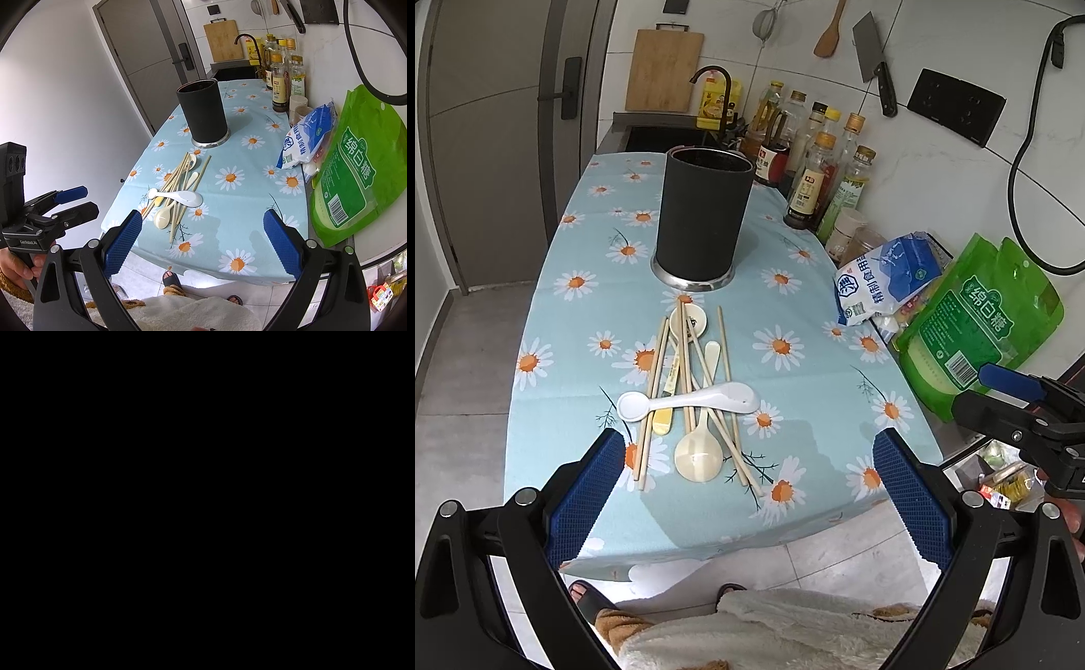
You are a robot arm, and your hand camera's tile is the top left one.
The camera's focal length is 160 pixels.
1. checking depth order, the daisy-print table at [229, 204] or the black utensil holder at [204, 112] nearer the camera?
the daisy-print table
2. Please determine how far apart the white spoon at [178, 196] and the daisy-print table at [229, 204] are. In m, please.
approx. 0.104 metres
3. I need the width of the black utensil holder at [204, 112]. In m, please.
approx. 0.102 metres
